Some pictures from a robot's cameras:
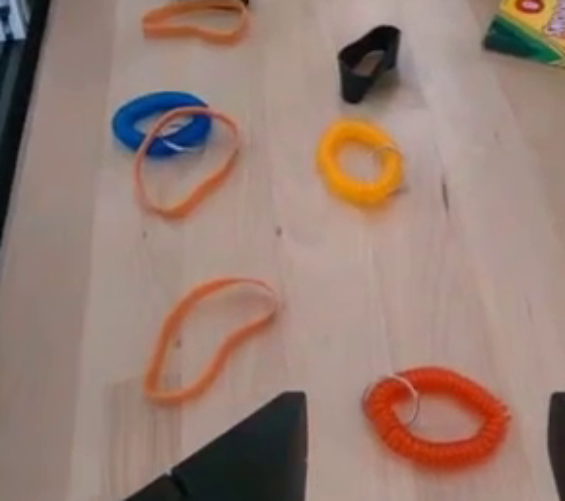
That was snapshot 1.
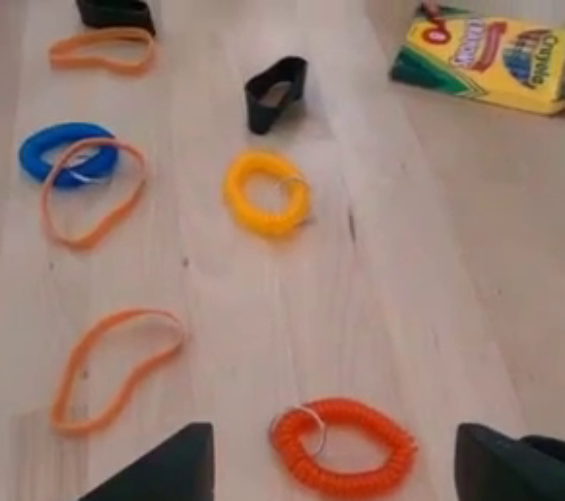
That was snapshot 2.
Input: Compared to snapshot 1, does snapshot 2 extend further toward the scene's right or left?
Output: Right.
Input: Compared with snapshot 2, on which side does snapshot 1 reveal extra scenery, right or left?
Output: Left.
